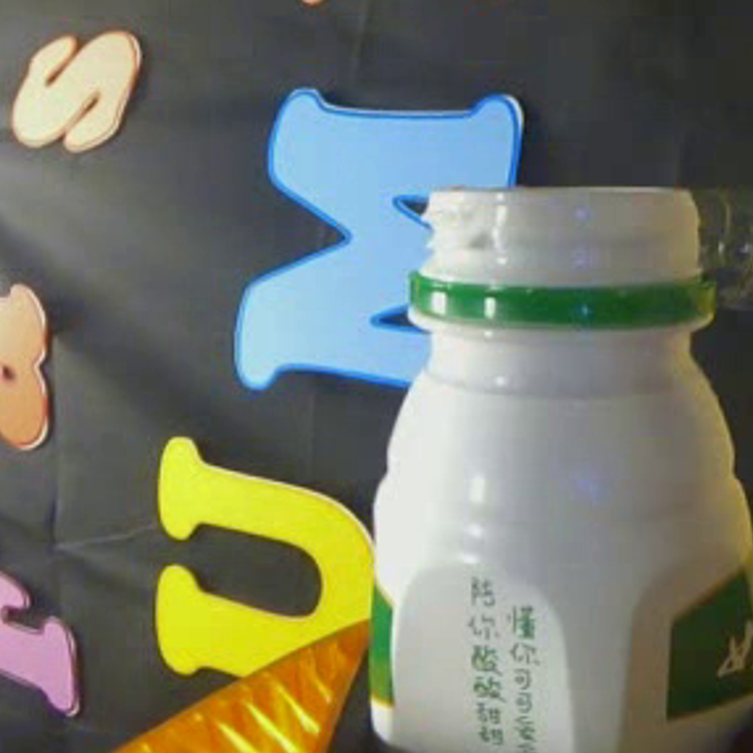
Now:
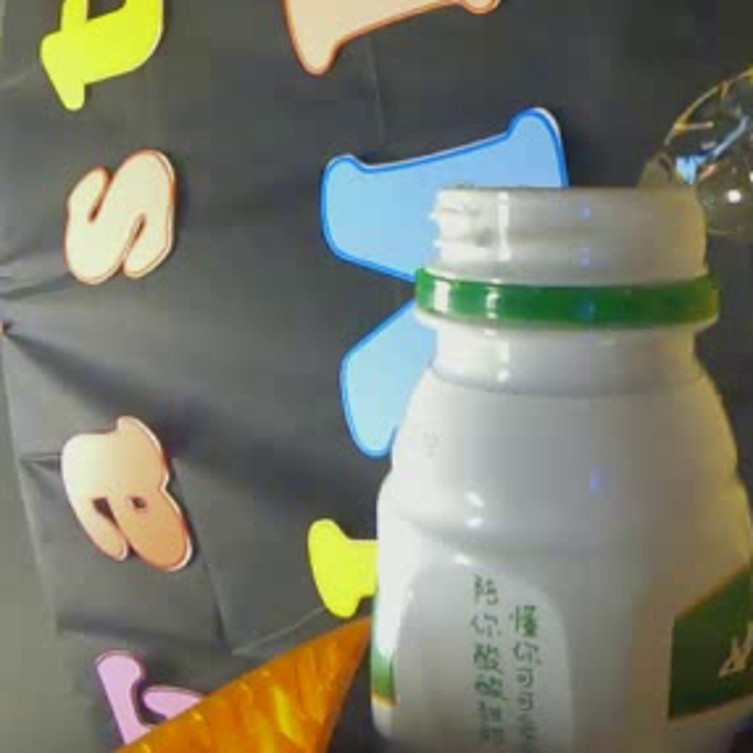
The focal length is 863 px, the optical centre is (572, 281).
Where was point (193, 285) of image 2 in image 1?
[126, 174]
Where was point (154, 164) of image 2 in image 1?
[124, 46]
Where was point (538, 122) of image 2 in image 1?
[505, 108]
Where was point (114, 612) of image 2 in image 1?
out of view
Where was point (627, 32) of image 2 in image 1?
[616, 46]
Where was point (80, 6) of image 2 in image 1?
out of view
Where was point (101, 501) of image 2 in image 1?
out of view
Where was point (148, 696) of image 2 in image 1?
out of view
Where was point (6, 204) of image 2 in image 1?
out of view
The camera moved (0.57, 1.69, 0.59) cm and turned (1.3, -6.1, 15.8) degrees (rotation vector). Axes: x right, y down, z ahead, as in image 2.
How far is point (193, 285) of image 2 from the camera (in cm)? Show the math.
Same point in image 1: (126, 174)
Lens distortion: too large to triangulate
Estimated depth ≈ 101.0 cm
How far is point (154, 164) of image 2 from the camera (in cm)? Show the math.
Same point in image 1: (124, 46)
Lens distortion: too large to triangulate
Estimated depth ≈ 104.8 cm
